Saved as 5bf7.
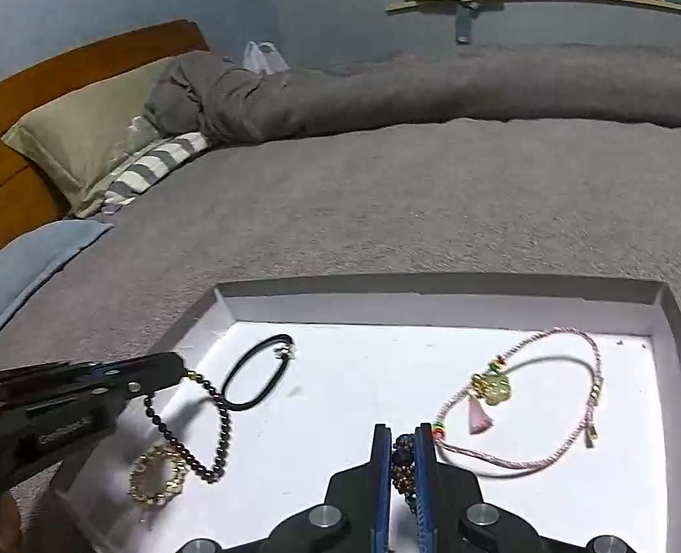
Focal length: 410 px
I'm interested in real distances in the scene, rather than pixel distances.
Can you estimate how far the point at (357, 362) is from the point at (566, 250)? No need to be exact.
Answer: 17 cm
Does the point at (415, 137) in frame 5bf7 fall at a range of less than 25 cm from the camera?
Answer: no
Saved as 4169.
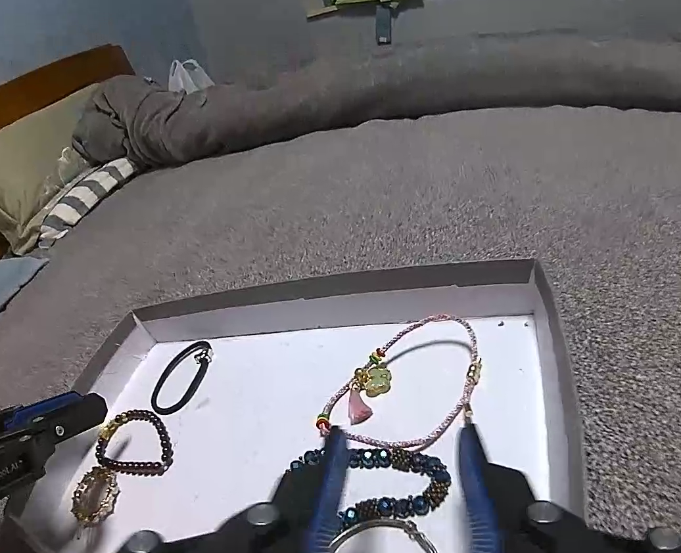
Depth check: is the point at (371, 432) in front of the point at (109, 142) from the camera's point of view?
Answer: yes
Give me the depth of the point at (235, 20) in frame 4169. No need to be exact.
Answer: 189 cm
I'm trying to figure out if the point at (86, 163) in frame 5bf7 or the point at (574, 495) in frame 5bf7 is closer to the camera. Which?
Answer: the point at (574, 495) in frame 5bf7
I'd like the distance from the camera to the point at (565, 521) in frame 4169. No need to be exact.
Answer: 6 cm
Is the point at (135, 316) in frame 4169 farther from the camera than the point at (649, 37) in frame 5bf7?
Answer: no
